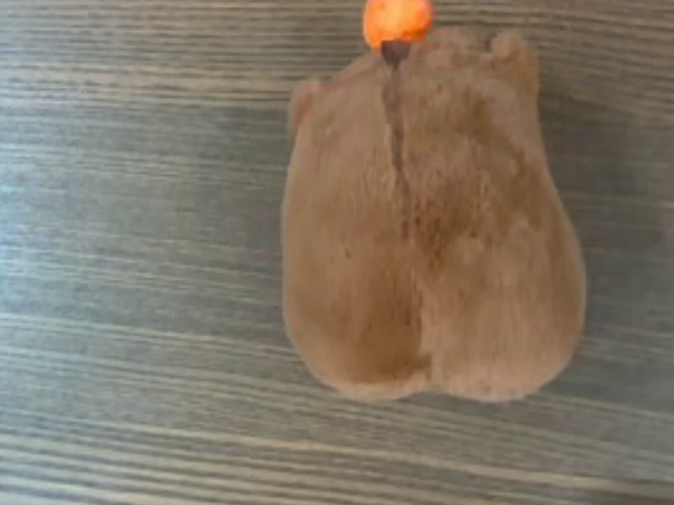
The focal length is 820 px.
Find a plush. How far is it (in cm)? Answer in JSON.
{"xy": [432, 248], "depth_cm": 19.9}
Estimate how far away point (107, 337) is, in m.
0.307
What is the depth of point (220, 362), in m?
0.299
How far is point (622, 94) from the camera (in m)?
0.274
